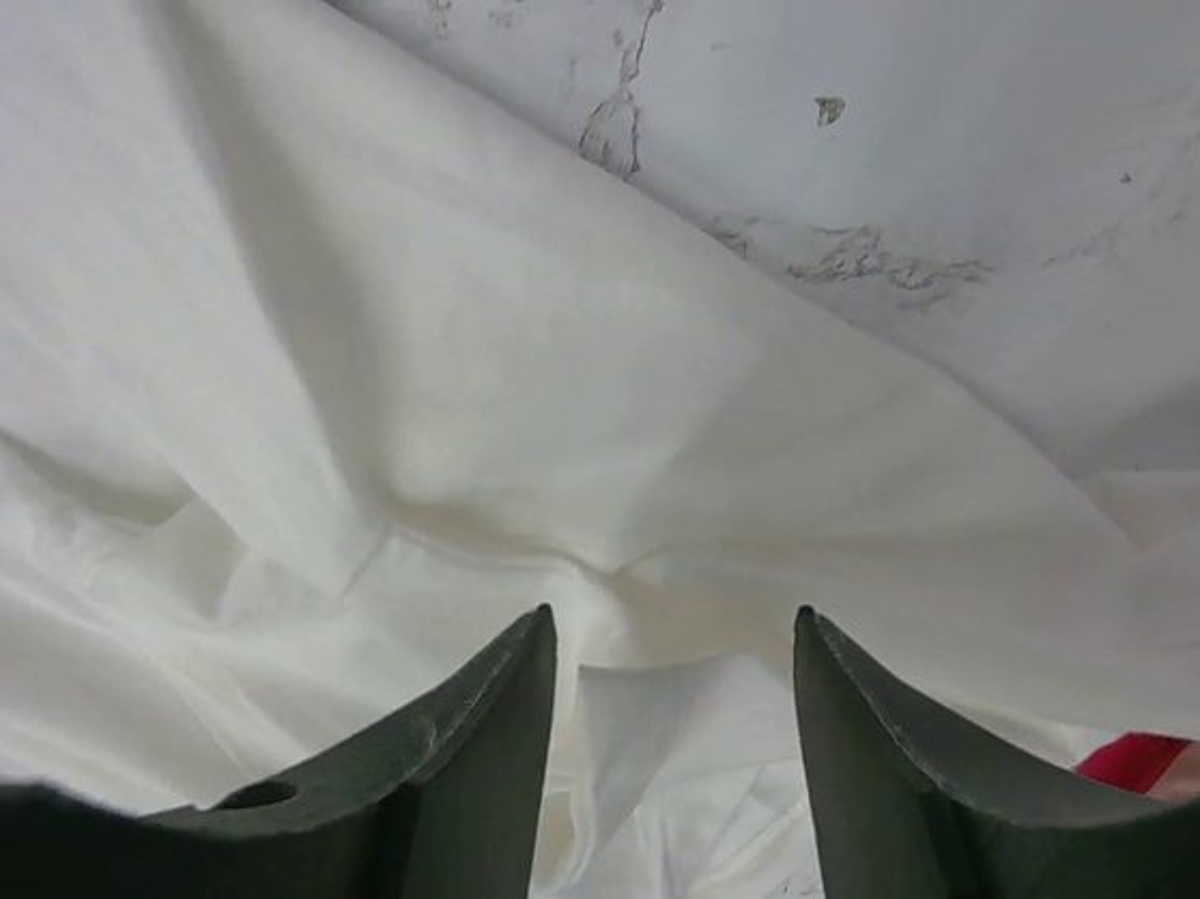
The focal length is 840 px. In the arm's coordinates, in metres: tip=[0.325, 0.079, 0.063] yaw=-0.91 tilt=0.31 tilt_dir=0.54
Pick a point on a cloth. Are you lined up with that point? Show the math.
Cloth: at (370, 381)
Where the gripper would land: (668, 531)
Gap right in the image ≈ -0.058 m
Gap up in the image ≈ 0.033 m
Image right, in the arm's axes = (cos(yaw), sin(yaw)) = (cos(-0.91), sin(-0.91)) = (0.614, -0.790)
Image up, in the arm's axes = (-sin(yaw), cos(yaw)) = (0.790, 0.614)
Move = gap right × image right + gap up × image up = -0.058 × (0.614, -0.790) + 0.033 × (0.790, 0.614) = (-0.010, 0.066) m
Target = tip + move = (0.325, 0.079) + (-0.010, 0.066) = (0.315, 0.145) m
Distance to move = √((-0.010)² + 0.066²) = 0.067 m
Lined up (within 0.02 m)? 0.067 ≥ 0.02, so no
